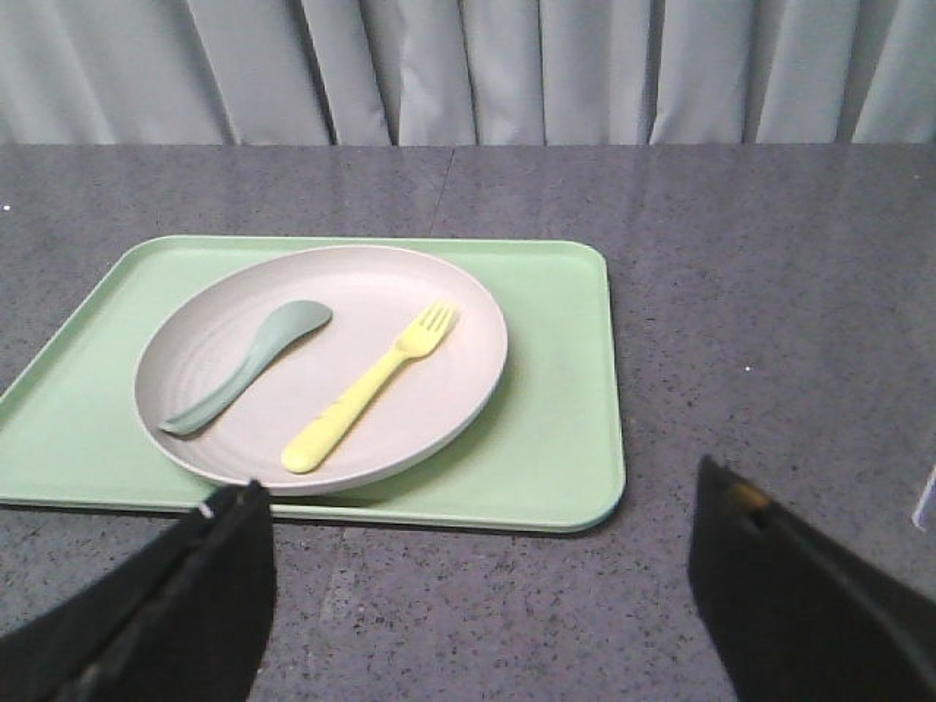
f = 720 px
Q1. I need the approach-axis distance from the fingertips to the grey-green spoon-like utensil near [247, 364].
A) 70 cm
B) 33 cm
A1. B

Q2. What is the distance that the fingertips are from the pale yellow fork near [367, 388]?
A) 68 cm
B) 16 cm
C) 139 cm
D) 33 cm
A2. D

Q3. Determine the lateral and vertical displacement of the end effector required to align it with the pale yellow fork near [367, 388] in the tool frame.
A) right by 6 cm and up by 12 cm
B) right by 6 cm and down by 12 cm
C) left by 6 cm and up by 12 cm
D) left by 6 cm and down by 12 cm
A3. D

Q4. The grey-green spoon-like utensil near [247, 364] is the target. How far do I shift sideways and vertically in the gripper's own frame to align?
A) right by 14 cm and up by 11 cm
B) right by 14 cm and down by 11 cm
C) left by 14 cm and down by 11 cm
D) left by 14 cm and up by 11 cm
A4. C

